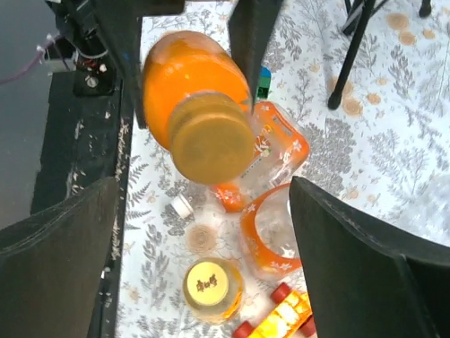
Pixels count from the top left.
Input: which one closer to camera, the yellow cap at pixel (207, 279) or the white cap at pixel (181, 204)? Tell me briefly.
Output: I'd say the yellow cap.
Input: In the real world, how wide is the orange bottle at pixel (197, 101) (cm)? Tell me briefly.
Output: Best guess: 5.7 cm.
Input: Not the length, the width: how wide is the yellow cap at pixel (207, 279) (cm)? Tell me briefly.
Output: About 2.9 cm.
